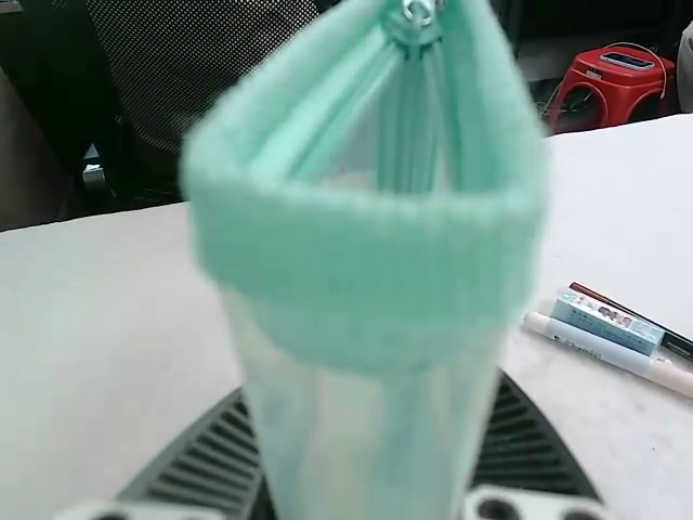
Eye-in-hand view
Input: Range to the spot at pixel 29,306? In inches, please.
Output: Roughly 13.3 in
Input: depth of the spot at pixel 575,220
In inches, please.
Output: Roughly 13.8 in
Input: I'd like the distance from the camera to the spot at pixel 563,236. In inches, please.
Output: Roughly 13.3 in
Input: How do the spot at pixel 49,387 and the spot at pixel 678,236 compare, which is closer to the camera?
Output: The spot at pixel 49,387
Input: between the spot at pixel 644,377 and the spot at pixel 4,333 which is further from camera
Output: The spot at pixel 4,333
